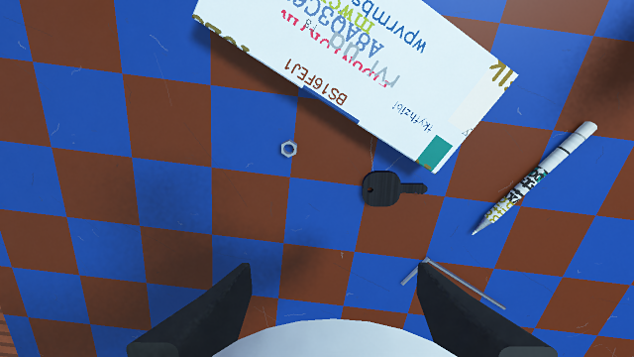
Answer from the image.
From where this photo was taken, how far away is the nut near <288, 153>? 19.3 cm
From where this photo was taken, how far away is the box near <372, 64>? 15.4 cm
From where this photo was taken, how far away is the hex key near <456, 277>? 22.6 cm
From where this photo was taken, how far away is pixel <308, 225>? 21.5 cm
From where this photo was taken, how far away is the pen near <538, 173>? 18.9 cm
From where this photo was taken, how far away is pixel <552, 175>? 19.6 cm
